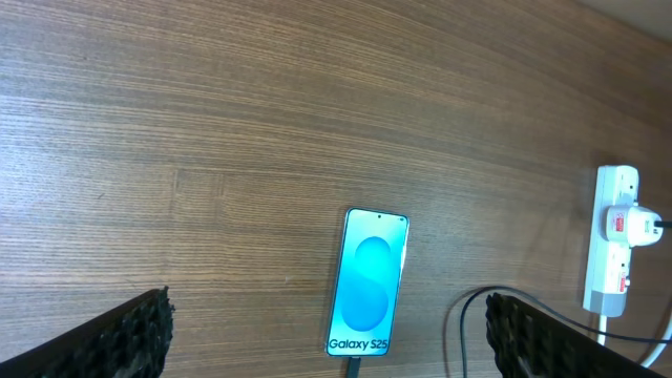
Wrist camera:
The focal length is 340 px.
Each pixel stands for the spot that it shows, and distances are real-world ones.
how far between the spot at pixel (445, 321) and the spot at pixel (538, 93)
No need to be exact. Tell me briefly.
My estimate is 31 centimetres.

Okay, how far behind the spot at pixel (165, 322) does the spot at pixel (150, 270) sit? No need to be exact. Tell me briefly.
It's 18 centimetres deeper.

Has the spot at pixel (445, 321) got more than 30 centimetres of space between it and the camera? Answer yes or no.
Yes.

